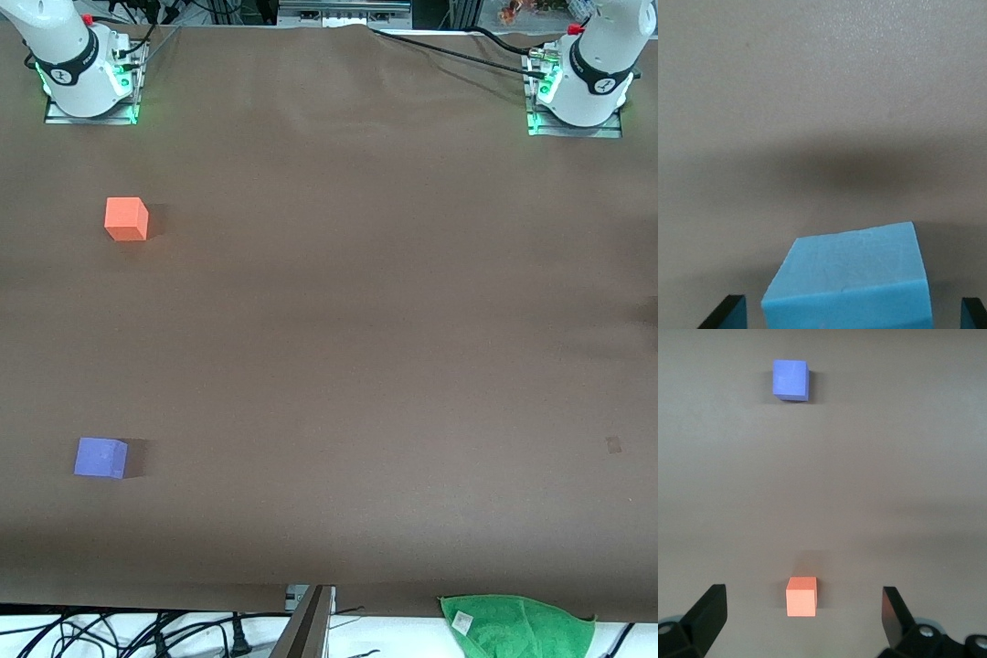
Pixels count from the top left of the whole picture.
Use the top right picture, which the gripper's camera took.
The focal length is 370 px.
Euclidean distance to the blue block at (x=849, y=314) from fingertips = 4.3 centimeters.
